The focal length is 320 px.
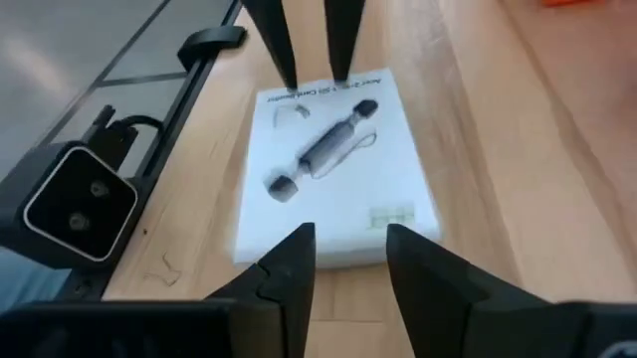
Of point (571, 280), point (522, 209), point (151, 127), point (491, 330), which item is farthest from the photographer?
point (151, 127)

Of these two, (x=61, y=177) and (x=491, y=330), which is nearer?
(x=491, y=330)

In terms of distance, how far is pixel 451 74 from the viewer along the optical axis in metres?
0.201

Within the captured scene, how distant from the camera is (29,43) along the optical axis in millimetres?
2540

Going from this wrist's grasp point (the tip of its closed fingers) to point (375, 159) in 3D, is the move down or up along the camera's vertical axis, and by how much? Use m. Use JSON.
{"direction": "up", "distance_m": 0.028}

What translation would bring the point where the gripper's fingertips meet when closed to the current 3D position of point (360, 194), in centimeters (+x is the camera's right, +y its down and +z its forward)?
(0.7, -1.2, 3.2)

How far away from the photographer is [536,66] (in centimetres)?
19.2

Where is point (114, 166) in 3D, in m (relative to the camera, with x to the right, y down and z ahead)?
(-0.108, -0.007, 0.169)

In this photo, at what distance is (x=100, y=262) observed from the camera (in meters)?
0.148

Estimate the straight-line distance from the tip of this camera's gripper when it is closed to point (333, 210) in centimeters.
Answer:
3.1

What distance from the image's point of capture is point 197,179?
18.5cm

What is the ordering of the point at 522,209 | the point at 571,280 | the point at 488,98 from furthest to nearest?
the point at 488,98 → the point at 522,209 → the point at 571,280

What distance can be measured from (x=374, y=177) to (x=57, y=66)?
9.573 ft

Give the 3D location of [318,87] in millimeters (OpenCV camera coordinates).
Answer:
(0, -57, 197)

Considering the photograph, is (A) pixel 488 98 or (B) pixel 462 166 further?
(A) pixel 488 98

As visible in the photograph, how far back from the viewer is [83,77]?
2.071 meters

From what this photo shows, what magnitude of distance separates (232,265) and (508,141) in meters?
0.148

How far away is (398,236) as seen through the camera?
0.094 metres

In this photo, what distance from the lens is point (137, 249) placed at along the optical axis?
16.3 centimetres

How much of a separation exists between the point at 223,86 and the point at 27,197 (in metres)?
0.146

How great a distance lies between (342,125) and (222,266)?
0.302 feet

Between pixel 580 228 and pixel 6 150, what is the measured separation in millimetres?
2386

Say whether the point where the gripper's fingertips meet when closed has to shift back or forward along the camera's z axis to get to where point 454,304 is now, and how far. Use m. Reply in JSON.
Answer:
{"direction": "back", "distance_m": 0.046}

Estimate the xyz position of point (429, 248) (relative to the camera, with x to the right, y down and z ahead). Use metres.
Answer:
(0.028, 0.017, 0.083)

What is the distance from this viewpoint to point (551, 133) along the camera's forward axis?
160 millimetres

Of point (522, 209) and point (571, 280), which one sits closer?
point (571, 280)

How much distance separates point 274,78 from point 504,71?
15.1 cm
